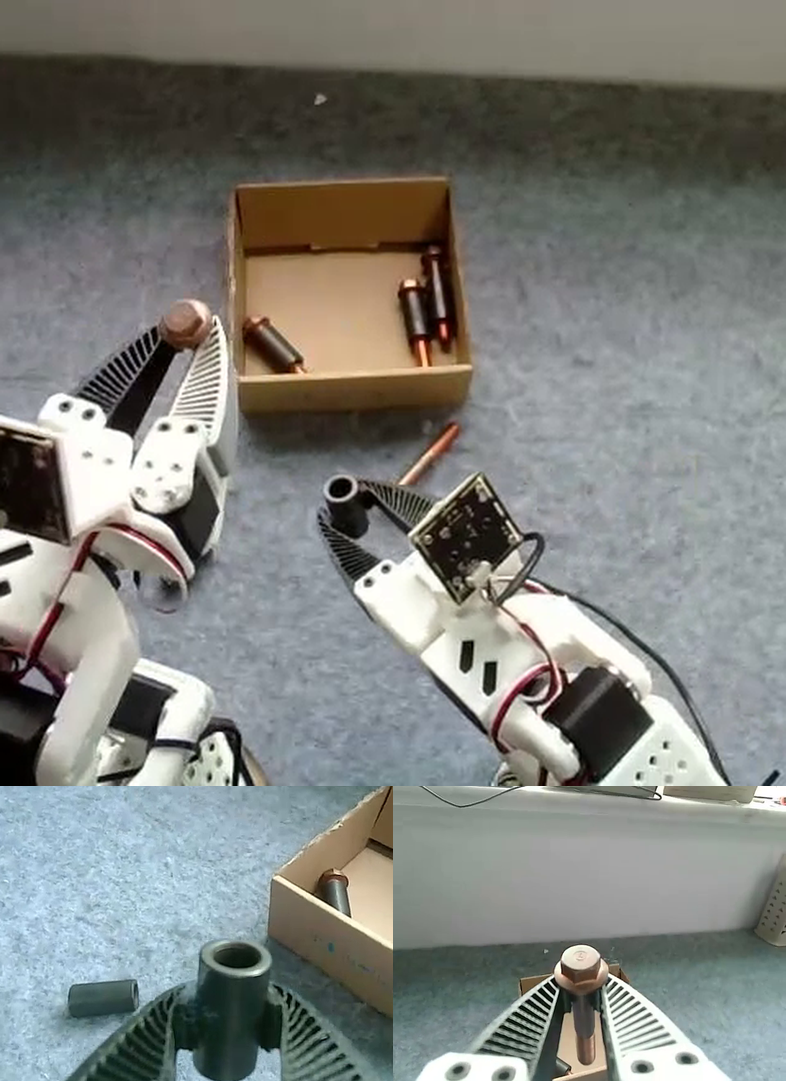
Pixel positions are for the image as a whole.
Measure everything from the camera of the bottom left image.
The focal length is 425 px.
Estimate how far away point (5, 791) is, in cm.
38.8
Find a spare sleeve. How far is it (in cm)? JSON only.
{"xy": [101, 997], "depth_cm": 22.9}
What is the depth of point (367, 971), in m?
0.232
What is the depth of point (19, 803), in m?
0.376
